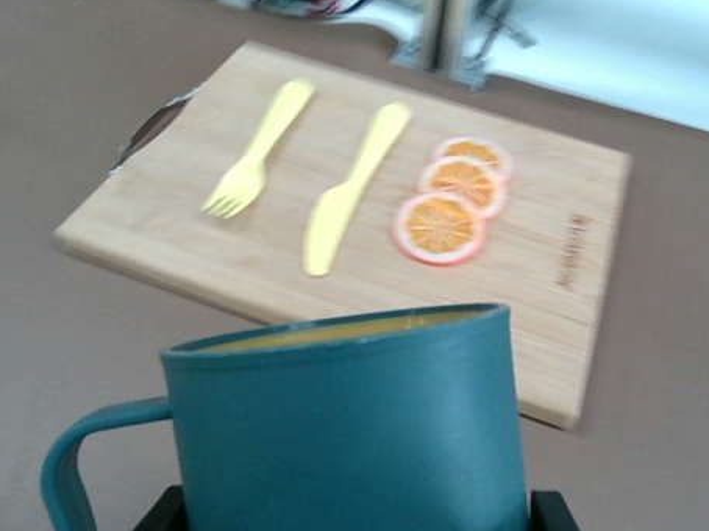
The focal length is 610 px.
farther object (the spot at pixel (x=650, y=2) | the spot at pixel (x=292, y=278)): The spot at pixel (x=650, y=2).
the spot at pixel (x=92, y=277) distance from lens: 0.382 meters.
farther from camera (the spot at pixel (x=466, y=239) vs the spot at pixel (x=22, y=158)): The spot at pixel (x=22, y=158).
